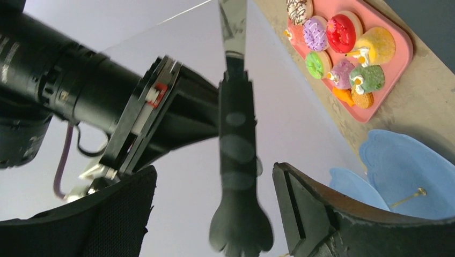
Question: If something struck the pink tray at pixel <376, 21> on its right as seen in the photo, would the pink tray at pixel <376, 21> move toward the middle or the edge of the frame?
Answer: the middle

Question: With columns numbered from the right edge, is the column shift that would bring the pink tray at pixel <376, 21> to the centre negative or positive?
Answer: positive

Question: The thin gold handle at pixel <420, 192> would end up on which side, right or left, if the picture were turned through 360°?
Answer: right

